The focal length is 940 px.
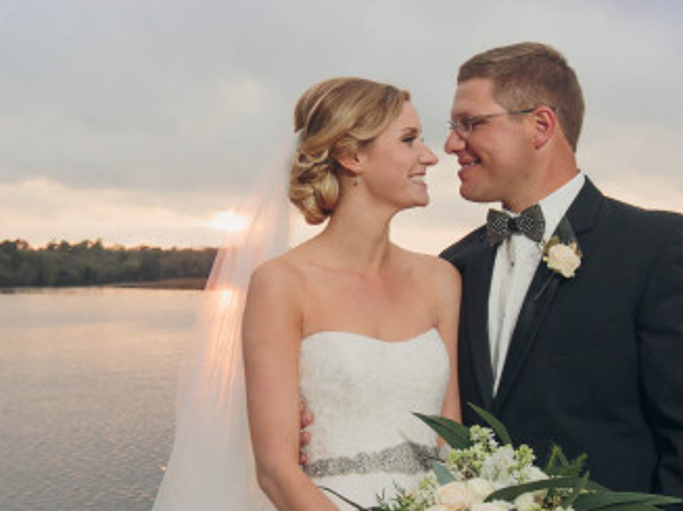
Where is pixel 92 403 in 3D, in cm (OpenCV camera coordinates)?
(-678, 404, 2535)

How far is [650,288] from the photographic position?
2994 mm

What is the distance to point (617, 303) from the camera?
302cm

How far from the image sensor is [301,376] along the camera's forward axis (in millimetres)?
3320

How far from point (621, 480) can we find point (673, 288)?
2.04 feet

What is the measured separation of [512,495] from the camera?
8.11 feet

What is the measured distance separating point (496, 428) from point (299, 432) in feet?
2.45

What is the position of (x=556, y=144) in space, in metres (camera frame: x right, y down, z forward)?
(0.75, -0.38, 3.35)

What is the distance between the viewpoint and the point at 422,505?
8.21ft

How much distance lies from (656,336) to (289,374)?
1.17 metres

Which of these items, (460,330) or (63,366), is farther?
(63,366)

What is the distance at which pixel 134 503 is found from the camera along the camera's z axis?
15218mm

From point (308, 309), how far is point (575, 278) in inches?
35.8

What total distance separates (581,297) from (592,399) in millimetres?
330

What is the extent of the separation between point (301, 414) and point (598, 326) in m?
1.07

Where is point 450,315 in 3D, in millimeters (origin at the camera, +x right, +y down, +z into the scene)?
(411, 232, 3592)

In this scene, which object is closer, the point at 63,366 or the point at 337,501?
the point at 337,501

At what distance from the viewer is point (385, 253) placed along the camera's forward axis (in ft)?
11.8

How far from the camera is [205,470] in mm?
3706

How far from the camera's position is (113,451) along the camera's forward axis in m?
19.0

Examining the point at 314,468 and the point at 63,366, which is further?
the point at 63,366
